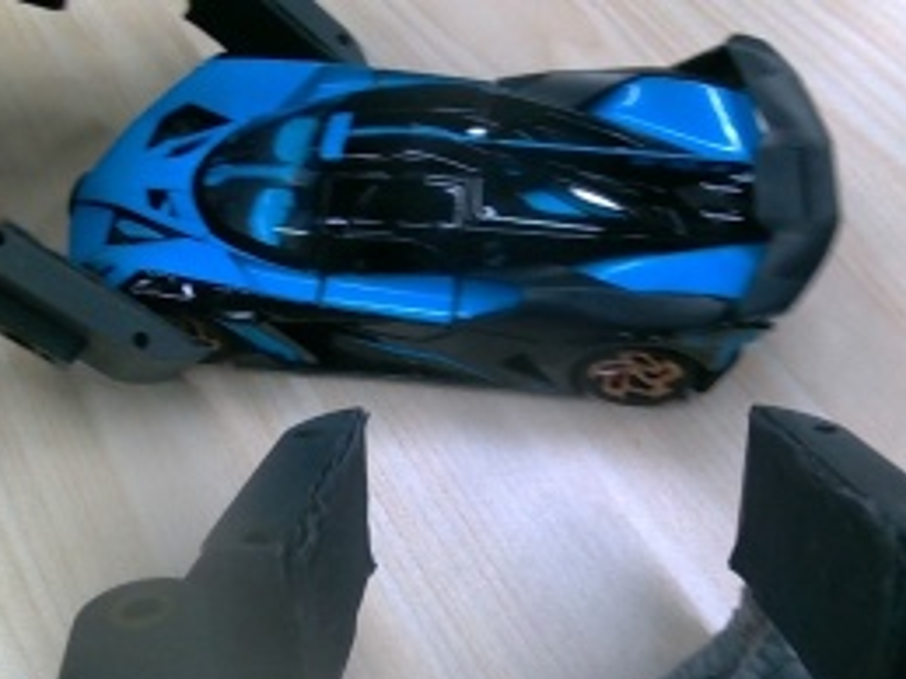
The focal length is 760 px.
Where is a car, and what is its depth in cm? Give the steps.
Pixel: (547, 232)
Edge pixels: (71, 245), (836, 214)
Apparent size = √((836 - 71)² + (245 - 214)²) = 766 px
True size ≈ 14.4 cm
Depth = focal length · true size / apparent size = 760 · 14.4 / 766 = 14.3 cm
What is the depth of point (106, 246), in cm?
14.8
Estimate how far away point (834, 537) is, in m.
0.08
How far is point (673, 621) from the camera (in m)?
0.13
